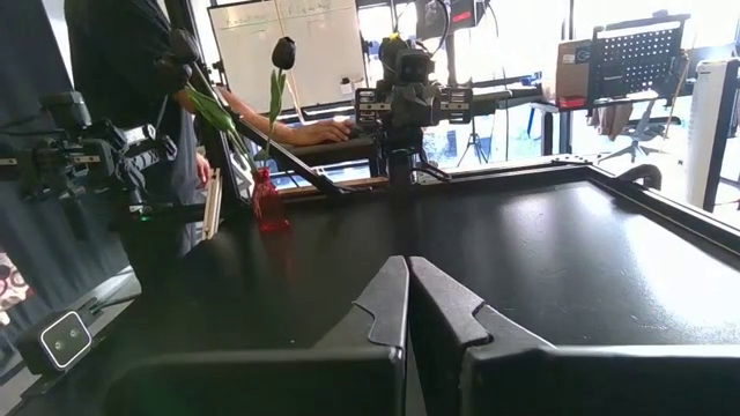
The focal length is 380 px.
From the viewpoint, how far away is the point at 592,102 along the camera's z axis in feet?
7.289

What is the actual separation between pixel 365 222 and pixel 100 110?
0.593 metres

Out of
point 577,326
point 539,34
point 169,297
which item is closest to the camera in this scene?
point 577,326

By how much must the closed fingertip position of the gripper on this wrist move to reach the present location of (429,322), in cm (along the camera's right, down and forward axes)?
(0.0, 0.5, -3.1)

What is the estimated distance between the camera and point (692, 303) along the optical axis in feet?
1.156

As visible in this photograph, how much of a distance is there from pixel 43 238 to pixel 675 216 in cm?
286.3

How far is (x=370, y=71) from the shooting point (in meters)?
3.346

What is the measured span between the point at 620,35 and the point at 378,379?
2630 millimetres

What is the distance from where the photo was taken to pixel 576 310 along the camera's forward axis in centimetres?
36.7

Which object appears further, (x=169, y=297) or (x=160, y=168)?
(x=160, y=168)

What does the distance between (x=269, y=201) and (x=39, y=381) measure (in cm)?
38.9

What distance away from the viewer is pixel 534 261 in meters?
0.462

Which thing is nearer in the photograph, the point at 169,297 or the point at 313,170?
the point at 169,297

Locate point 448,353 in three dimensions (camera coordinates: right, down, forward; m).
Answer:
(0.013, 0.026, 0.067)

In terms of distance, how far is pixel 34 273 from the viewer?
2084mm

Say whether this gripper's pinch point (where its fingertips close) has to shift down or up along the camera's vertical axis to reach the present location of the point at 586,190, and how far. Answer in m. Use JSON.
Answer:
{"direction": "up", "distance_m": 0.051}

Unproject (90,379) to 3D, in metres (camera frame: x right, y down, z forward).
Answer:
(-0.279, 0.167, 0.361)

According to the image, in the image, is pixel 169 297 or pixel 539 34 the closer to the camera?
pixel 169 297

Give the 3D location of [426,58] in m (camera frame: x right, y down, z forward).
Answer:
(0.075, -0.230, 0.575)

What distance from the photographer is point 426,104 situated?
546 millimetres

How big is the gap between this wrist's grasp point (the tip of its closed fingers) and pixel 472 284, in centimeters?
34.5

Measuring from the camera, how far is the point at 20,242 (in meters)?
2.024

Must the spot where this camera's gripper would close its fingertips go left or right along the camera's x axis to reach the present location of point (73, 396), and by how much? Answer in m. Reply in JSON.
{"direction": "left", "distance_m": 0.290}

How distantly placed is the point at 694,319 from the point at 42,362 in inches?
23.97

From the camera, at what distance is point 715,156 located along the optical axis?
6.642 feet

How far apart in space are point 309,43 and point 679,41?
256.0cm

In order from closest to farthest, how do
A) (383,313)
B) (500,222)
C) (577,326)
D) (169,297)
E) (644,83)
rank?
(383,313)
(577,326)
(169,297)
(500,222)
(644,83)
